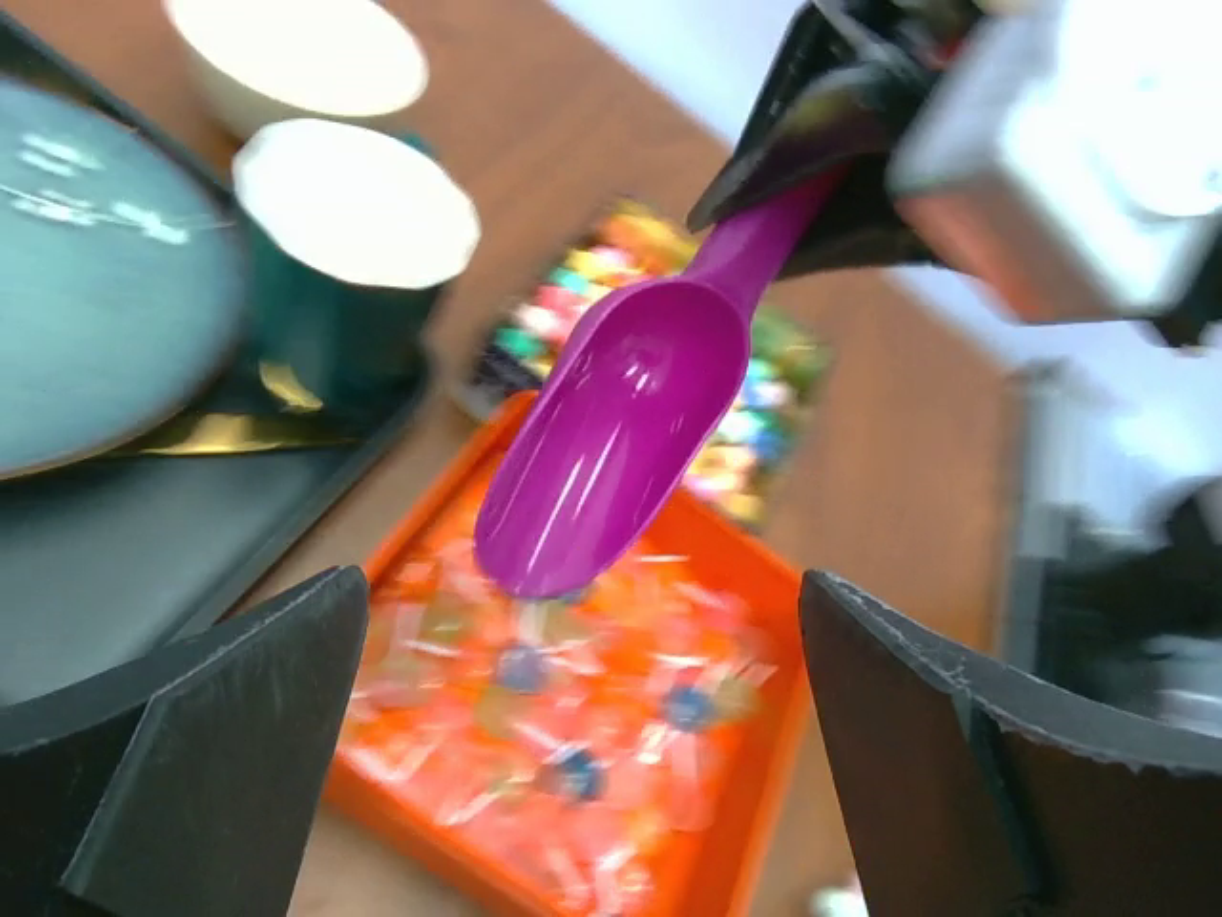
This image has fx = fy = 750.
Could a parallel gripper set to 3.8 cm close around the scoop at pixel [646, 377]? No.
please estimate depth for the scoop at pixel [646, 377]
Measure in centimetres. It's 25 cm away.
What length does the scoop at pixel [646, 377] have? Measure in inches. Roughly 6 in.
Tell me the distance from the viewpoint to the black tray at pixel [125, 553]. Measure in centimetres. It's 28 cm away.
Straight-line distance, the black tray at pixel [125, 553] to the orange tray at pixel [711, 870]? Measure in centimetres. Roughly 27 cm in a straight line.
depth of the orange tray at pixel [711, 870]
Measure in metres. Somewhere near 0.31 m.
